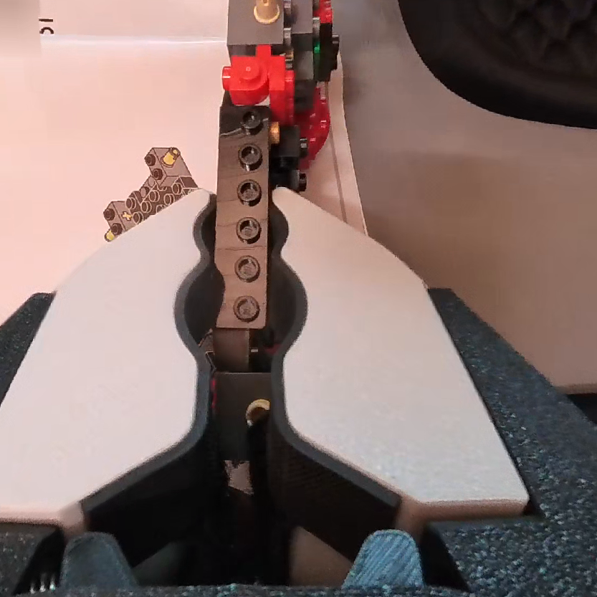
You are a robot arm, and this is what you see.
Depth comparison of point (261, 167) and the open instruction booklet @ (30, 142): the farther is the open instruction booklet @ (30, 142).
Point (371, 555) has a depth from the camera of 63 millimeters.
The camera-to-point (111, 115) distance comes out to 169 millimeters.
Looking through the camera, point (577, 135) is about 229 millimeters away.
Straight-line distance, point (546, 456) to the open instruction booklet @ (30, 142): 152 millimeters.
